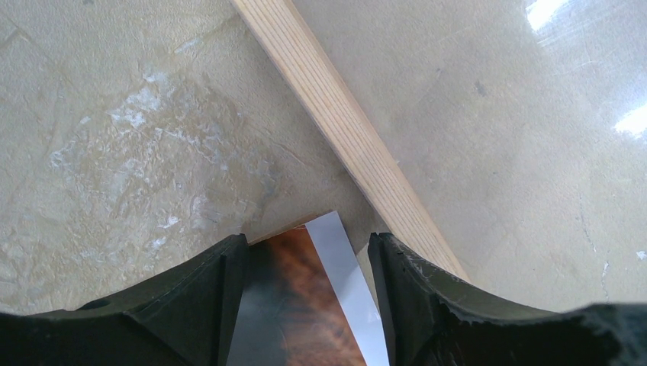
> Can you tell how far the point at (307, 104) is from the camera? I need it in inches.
approximately 5 inches
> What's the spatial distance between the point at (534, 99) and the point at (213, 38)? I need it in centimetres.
approximately 15 centimetres
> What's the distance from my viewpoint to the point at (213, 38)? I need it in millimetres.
approximately 132 millimetres
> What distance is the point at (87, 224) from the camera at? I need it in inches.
approximately 6 inches
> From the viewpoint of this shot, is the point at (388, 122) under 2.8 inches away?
no
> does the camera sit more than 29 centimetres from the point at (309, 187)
no
